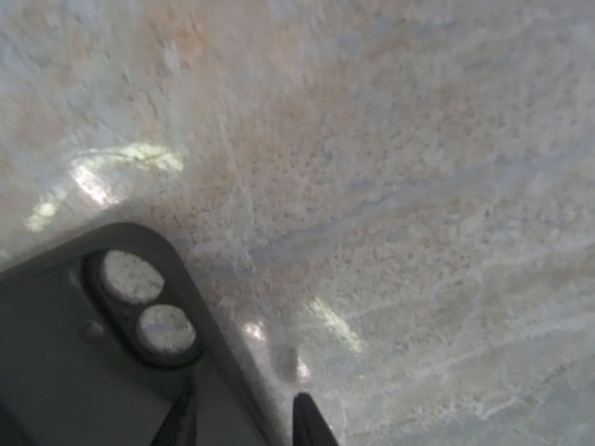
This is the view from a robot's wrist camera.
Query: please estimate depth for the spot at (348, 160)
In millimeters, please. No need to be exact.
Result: From the lens, the spot at (348, 160) is about 83 mm away.
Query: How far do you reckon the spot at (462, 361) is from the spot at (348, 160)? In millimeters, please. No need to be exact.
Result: The spot at (462, 361) and the spot at (348, 160) sit about 71 mm from each other.
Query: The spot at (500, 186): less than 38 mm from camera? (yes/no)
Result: No
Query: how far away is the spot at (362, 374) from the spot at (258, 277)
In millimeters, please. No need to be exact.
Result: The straight-line distance between the spot at (258, 277) and the spot at (362, 374) is 45 mm.
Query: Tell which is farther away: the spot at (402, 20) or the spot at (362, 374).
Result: As for the spot at (402, 20) and the spot at (362, 374), the farther away is the spot at (362, 374).
